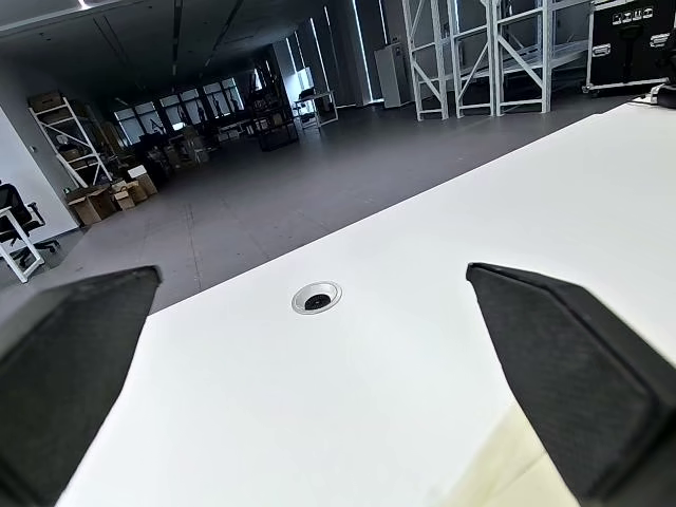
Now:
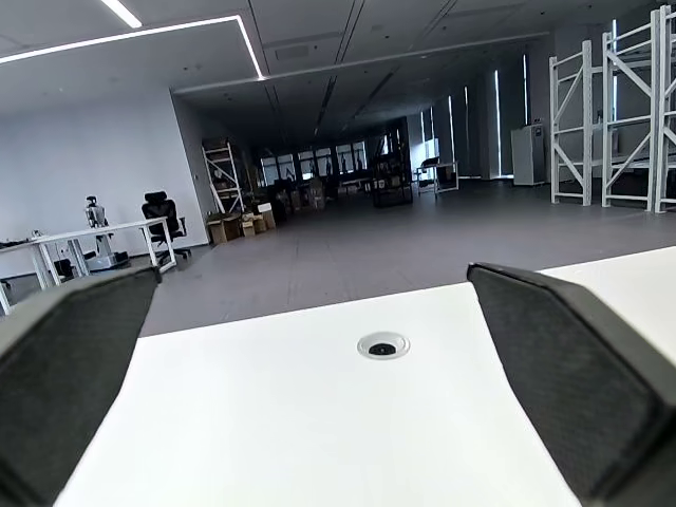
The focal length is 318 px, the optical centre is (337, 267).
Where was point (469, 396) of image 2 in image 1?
[407, 321]
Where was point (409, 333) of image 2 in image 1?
[339, 277]
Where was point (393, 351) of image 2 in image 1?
[328, 300]
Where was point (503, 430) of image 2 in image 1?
[442, 342]
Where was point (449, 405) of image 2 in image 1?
[393, 334]
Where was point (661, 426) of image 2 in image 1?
on the gripper
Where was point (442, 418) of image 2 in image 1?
[390, 349]
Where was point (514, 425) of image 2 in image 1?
[449, 335]
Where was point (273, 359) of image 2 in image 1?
[206, 344]
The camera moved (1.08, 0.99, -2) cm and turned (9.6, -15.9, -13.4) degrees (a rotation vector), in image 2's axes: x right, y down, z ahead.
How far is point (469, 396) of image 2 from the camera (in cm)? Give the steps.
Same point in image 1: (407, 321)
Lens distortion: small
With the camera's turn undone = (407, 321) rotated by (-9.6, 15.9, 13.4) degrees = (490, 416)
Shift in x = 490 − 469 = 21 px
Pixels from centre = 490 − 337 = 153 px
Depth = (focal length × move right − pixels from centre × move ahead) ÷ shift = (318 × 1.08 − 153 × (-2)) ÷ 21 = (343.44 − (-306)) ÷ 21 = 649.44 ÷ 21 = 30.9 cm
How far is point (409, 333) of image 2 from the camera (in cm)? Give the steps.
Same point in image 1: (339, 277)
Lens distortion: small
With the camera's turn undone = (339, 277) rotated by (-9.6, 15.9, 13.4) degrees = (421, 343)
Shift in x = 421 − 409 = 12 px
Pixels from centre = 421 − 337 = 84 px
Depth = (focal length × move right − pixels from centre × move ahead) ÷ shift = (318 × 1.08 − 84 × (-2)) ÷ 12 = (343.44 − (-168)) ÷ 12 = 511.44 ÷ 12 = 42.6 cm
